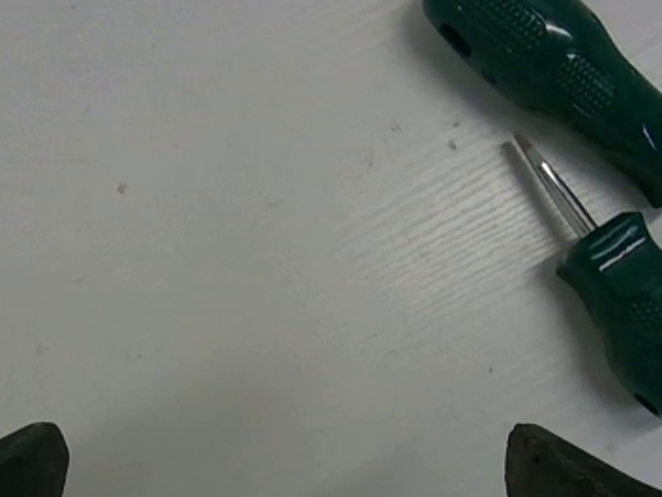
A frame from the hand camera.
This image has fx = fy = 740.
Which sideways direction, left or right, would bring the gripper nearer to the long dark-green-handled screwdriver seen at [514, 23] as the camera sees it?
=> right
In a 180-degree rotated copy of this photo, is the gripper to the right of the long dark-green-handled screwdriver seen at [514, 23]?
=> yes
